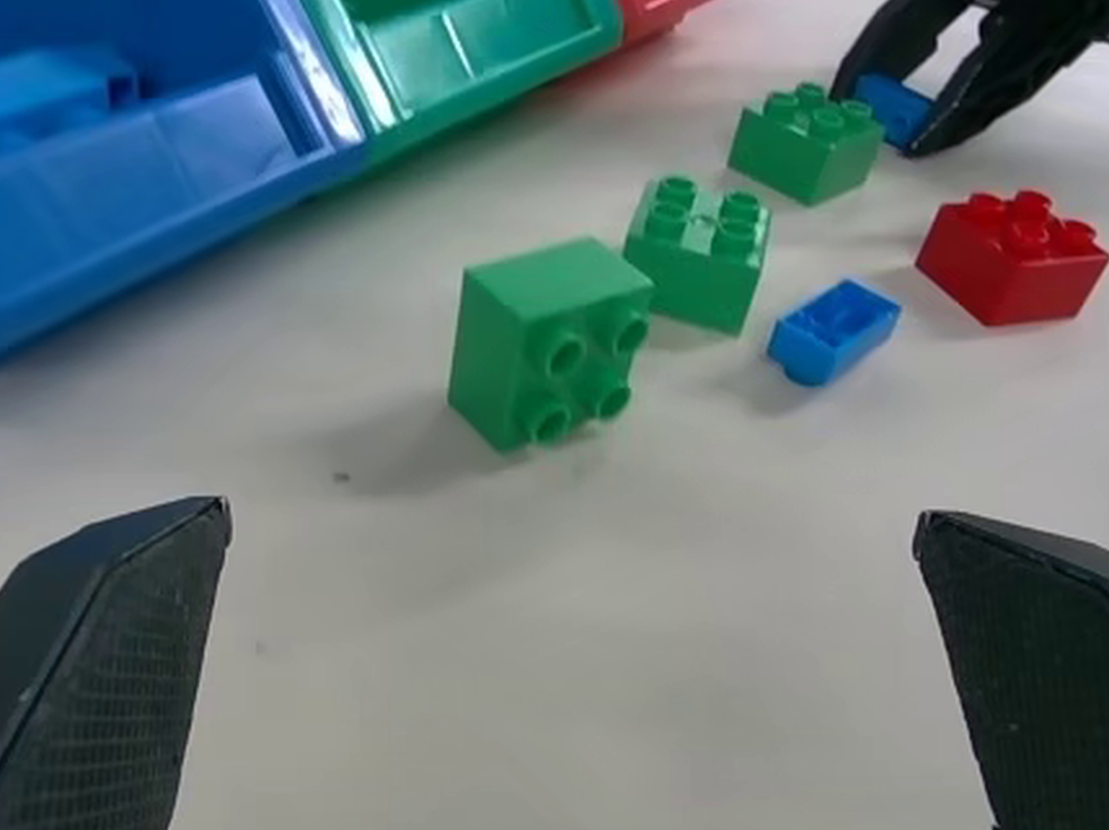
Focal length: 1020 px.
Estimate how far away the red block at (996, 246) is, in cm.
26.2
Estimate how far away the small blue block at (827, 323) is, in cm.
23.8
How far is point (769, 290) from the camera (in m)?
0.258
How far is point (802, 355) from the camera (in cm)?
22.3
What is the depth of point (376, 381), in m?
0.207
